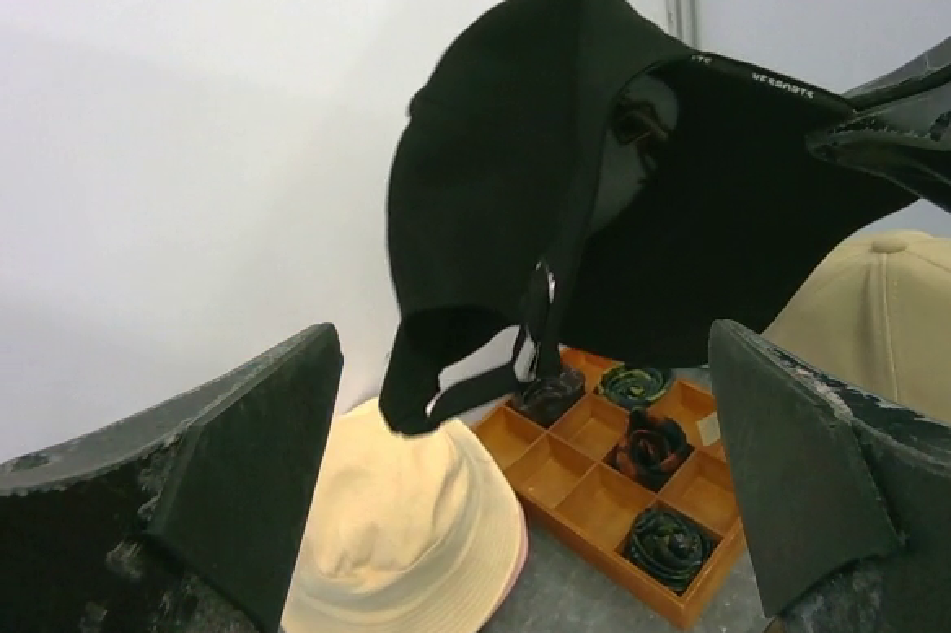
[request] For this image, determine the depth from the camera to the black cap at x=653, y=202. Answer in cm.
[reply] 29.5 cm
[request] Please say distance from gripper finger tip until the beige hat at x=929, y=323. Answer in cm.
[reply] 22.9 cm
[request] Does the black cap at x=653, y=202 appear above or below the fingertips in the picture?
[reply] above
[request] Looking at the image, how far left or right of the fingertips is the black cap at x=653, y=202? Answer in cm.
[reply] 6.0 cm right
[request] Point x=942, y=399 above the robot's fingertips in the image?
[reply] no
